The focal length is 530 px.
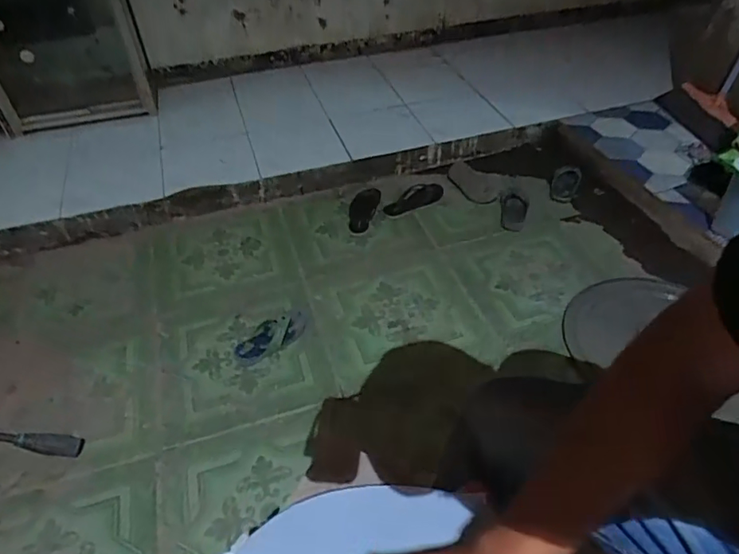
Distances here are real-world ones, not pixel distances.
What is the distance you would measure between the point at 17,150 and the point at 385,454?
64.83 inches

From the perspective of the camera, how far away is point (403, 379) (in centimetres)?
119.7

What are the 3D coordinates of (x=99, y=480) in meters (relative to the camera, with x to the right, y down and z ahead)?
(-0.534, 0.403, 1.043)

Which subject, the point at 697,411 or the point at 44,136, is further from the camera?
the point at 44,136

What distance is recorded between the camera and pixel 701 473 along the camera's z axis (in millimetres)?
450

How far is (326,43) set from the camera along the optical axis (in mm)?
2150

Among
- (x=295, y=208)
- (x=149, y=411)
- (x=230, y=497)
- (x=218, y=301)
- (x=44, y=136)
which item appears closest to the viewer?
(x=230, y=497)

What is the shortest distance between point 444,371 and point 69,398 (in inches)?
33.49

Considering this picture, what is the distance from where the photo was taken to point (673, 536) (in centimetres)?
45.6

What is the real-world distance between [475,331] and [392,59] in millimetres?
1270

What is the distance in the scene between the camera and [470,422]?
23.47 inches

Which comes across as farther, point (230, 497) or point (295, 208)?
point (295, 208)

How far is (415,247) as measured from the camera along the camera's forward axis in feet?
4.915

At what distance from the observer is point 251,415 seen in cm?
114.5

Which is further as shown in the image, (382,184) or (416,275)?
(382,184)

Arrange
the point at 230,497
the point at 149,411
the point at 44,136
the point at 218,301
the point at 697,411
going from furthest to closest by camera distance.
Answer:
the point at 44,136 > the point at 218,301 > the point at 149,411 > the point at 230,497 > the point at 697,411

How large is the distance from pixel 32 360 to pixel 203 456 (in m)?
0.531

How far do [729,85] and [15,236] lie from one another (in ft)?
7.095

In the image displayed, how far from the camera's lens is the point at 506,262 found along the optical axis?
56.32 inches

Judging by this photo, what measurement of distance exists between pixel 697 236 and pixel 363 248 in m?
0.861

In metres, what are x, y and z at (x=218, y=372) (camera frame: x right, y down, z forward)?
(-0.355, 0.224, 1.239)

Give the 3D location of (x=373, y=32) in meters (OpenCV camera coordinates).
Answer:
(0.014, -0.981, 2.110)

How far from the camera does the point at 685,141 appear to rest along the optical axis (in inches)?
63.16
